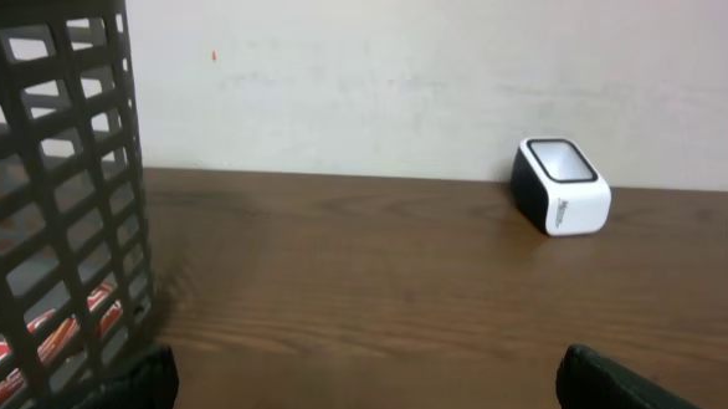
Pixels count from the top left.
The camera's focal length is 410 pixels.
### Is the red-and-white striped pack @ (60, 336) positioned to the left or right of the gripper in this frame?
left

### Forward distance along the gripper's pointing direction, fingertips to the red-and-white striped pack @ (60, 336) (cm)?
8.5 cm

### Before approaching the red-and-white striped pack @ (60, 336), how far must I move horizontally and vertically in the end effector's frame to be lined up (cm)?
15.4 cm left; 6.8 cm down

